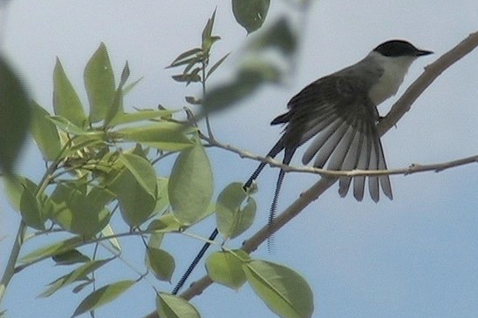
Q: how wide is the bird located at [340, 125], more than 4cm? Answer yes or no.
A: yes
Q: I want to know how far the bird located at [340, 125] is from the camera. [cm] Round it.
A: roughly 114cm
